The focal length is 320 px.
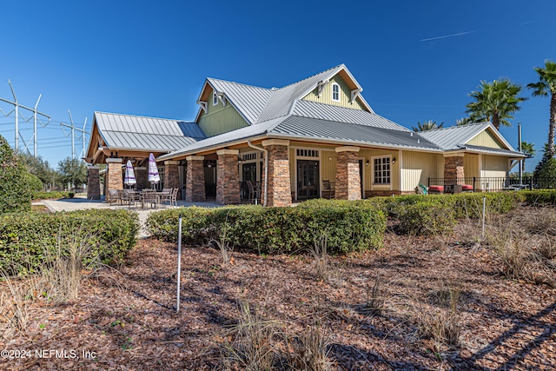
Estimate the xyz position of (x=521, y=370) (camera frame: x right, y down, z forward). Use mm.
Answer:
(1940, 1473, 2555)

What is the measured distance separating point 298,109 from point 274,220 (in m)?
11.6

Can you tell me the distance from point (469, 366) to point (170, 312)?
2800 mm

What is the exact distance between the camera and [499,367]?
260 centimetres

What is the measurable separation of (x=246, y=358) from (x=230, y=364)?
14 centimetres

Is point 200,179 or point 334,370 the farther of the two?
point 200,179

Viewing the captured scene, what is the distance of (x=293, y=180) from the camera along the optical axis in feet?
56.3

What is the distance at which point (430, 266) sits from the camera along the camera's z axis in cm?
505

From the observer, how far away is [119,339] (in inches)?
112

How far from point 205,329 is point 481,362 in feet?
7.87

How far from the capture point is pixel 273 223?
562 centimetres

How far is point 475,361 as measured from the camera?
2664mm

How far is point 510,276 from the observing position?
4.57m

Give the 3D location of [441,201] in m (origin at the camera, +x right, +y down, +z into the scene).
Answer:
(4.33, 0.41, 8.49)

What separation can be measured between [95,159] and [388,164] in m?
20.1

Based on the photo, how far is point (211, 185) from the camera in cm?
2222

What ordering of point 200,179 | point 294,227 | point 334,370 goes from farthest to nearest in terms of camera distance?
point 200,179 > point 294,227 > point 334,370

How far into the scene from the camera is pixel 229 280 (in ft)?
14.1

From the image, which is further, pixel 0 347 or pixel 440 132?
pixel 440 132

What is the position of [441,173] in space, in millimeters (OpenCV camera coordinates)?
(9510, -706, 18641)

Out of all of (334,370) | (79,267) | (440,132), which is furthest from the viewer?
(440,132)

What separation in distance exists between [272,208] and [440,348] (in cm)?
358

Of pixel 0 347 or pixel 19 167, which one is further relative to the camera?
pixel 19 167
